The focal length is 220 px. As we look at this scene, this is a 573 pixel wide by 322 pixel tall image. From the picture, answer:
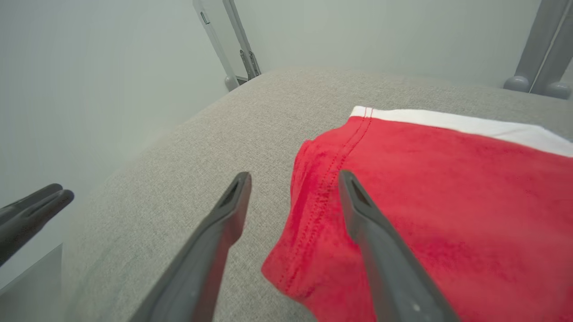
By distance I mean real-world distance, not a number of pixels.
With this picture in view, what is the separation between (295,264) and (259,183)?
0.370 ft

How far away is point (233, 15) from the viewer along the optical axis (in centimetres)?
96.2

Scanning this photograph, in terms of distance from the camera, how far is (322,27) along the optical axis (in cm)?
69.1

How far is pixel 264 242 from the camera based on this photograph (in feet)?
0.568

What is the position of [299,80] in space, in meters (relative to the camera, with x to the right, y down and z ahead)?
(0.022, -0.135, 0.376)

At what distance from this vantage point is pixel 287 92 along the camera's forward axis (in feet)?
1.147

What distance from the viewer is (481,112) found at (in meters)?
0.206

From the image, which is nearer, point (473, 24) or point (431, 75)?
point (473, 24)

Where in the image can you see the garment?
(425, 188)

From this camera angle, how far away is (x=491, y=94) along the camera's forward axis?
229 mm

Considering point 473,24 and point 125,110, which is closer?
point 473,24

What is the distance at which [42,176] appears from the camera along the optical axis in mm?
594

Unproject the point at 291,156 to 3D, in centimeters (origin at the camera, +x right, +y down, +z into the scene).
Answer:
(0.5, -0.3, 23.3)

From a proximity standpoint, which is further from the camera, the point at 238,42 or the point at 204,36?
the point at 238,42

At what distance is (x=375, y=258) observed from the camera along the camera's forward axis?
0.067 metres

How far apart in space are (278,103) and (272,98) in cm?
2.6

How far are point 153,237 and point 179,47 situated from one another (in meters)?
0.681

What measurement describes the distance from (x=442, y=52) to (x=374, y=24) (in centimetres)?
18.4
